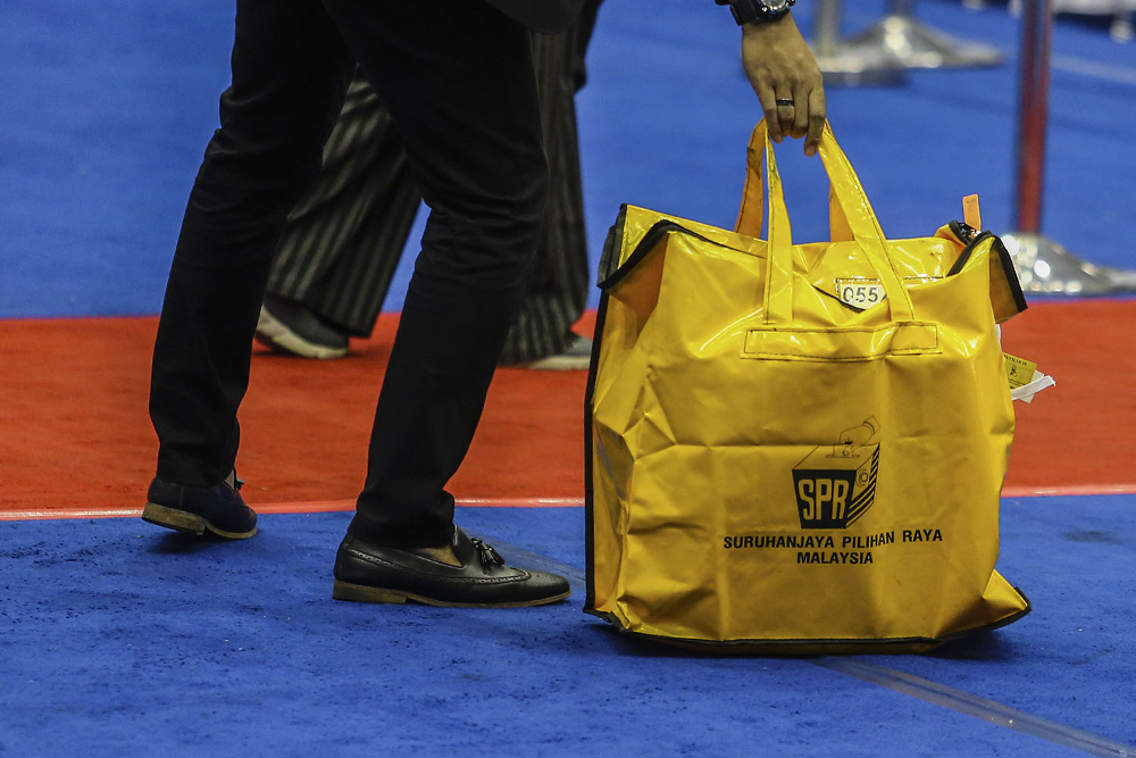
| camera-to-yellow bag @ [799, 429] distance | 2.7 m |
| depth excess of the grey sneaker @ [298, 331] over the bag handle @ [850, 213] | 1.5 m |
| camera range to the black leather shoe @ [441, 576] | 2.9 m |
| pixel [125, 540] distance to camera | 3.1 m |
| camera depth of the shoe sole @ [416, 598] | 2.9 m |
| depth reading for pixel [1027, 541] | 3.3 m |
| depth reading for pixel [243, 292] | 3.1 m |
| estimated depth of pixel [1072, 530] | 3.3 m |
